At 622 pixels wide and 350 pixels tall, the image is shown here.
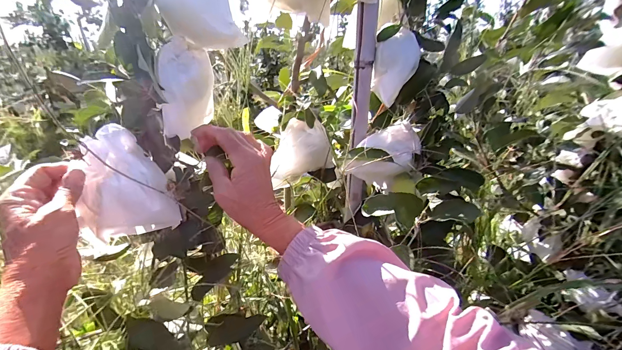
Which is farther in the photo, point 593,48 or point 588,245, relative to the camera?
point 593,48

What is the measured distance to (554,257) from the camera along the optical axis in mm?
558

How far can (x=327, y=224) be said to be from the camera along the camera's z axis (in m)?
0.590

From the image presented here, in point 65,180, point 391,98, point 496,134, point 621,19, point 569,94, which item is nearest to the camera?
point 65,180

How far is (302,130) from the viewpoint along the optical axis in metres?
0.558

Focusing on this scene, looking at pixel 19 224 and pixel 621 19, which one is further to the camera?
pixel 621 19

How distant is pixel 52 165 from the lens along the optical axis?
0.953ft

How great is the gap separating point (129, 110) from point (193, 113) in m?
0.071

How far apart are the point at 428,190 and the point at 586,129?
0.499 metres

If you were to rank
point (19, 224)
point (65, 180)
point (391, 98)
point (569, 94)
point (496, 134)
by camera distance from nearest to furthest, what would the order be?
point (19, 224) → point (65, 180) → point (391, 98) → point (496, 134) → point (569, 94)

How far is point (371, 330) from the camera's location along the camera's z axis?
0.267 m

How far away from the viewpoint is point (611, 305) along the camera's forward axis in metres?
0.446

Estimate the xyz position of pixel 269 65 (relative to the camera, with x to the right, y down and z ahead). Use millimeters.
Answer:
(-82, -217, 566)

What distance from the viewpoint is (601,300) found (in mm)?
457

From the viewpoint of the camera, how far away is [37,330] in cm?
21.5

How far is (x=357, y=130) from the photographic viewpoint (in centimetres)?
47.6

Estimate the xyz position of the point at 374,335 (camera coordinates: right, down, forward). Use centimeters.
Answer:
(5.9, 14.8, 26.4)

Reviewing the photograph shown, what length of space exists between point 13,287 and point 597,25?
1.076 m

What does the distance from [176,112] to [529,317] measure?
68.0cm

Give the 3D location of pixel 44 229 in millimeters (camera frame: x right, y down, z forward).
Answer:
(-229, 47, 245)

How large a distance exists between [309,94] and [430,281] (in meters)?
0.412

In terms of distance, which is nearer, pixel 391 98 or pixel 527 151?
pixel 391 98

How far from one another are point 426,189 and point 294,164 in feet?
0.891
